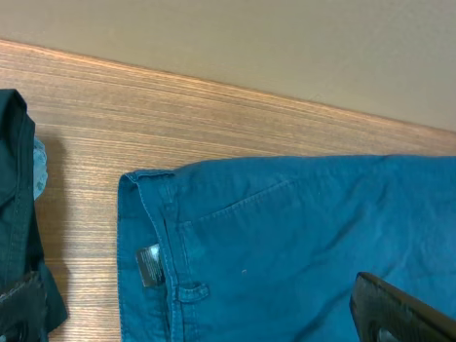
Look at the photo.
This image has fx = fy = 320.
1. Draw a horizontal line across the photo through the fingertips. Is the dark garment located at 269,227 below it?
no
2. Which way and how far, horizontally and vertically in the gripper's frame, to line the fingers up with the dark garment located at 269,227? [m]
right: 0.074 m, down: 0.129 m
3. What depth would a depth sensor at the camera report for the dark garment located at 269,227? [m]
0.342 m
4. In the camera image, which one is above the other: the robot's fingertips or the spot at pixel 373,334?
the robot's fingertips
